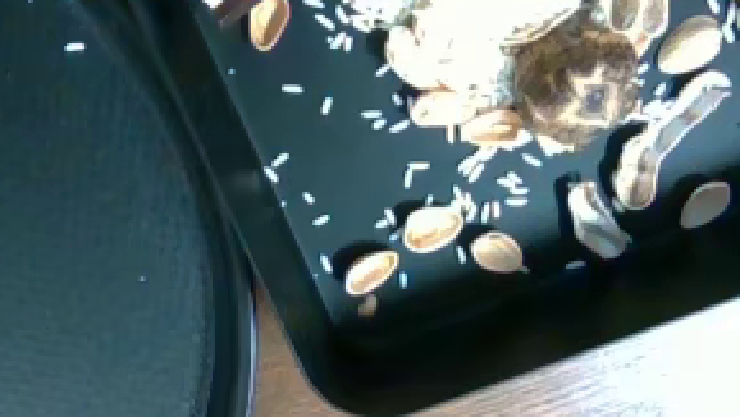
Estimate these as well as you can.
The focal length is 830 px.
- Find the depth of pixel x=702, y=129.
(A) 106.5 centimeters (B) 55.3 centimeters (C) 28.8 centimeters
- (C) 28.8 centimeters
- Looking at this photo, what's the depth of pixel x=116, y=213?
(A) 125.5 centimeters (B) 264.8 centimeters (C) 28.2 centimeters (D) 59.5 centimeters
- (C) 28.2 centimeters
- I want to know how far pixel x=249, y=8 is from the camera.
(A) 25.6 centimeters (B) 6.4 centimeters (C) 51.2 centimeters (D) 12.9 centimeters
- (A) 25.6 centimeters
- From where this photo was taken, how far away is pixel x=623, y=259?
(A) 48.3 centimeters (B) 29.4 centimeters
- (B) 29.4 centimeters
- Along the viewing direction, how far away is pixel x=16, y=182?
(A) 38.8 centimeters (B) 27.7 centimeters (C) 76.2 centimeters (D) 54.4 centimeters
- (B) 27.7 centimeters
